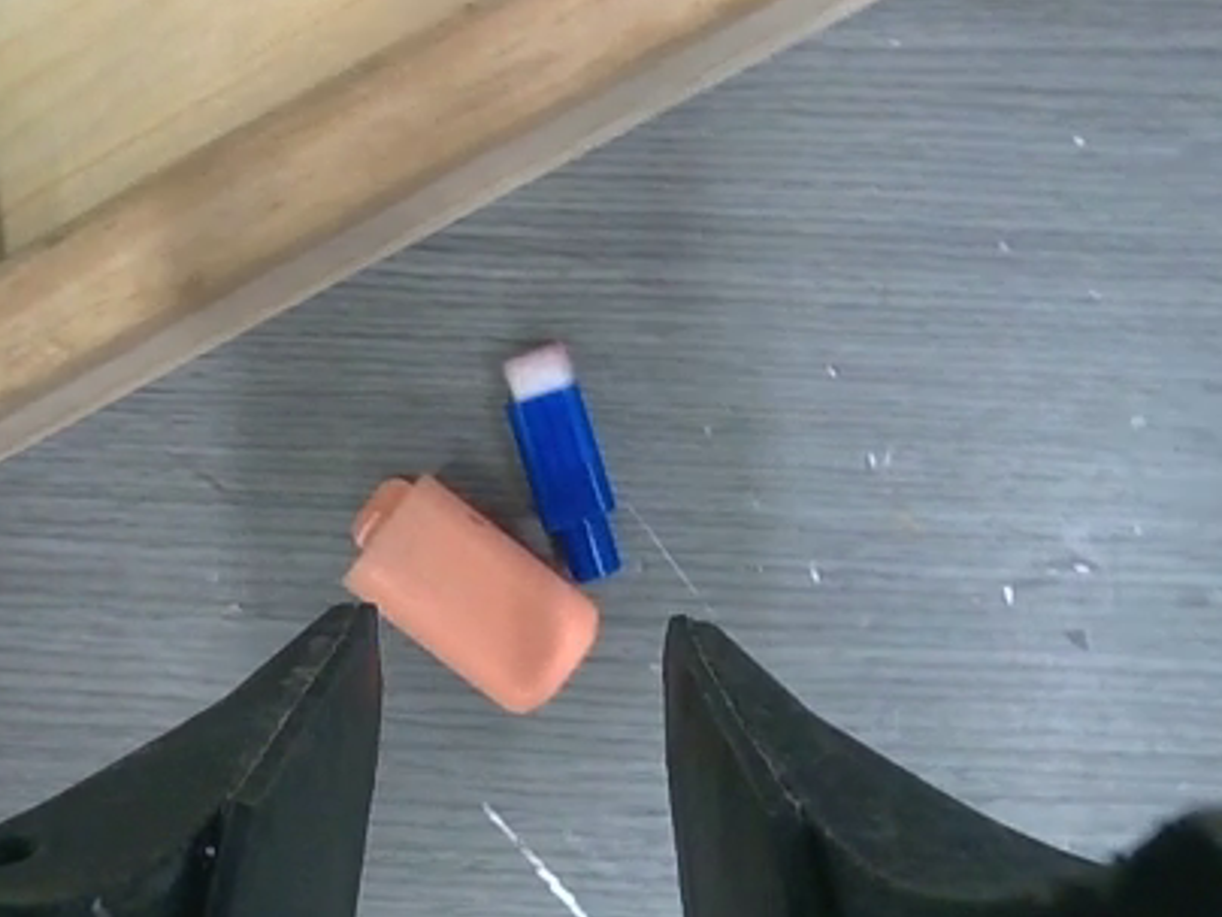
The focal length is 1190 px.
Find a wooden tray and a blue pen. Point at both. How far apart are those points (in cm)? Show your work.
Wooden tray: pixel (207, 37), depth ≈ 19.8 cm
Blue pen: pixel (548, 416), depth ≈ 19.8 cm
Difference in the image plane ≈ 8.5 cm
Depth difference = 19.8 − 19.8 = 0.0 cm
Total distance = √(difference in the image plane² + depth difference²) = √(8.5² + 0.0²) = 8.5 cm
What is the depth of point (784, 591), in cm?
21.2
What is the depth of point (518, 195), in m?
0.204
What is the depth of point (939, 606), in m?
0.211
